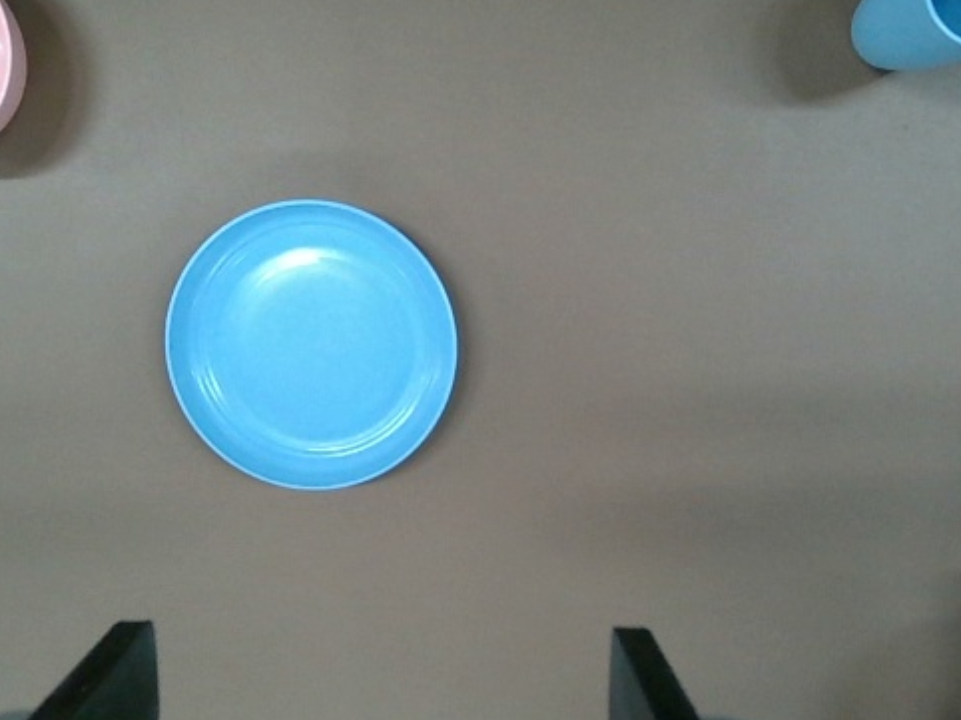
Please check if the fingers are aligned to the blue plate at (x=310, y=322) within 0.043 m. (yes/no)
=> no
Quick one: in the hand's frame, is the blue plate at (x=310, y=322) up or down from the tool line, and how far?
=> Shift 4.5 cm up.
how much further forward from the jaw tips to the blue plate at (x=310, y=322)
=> 38.0 cm from the fingertips.
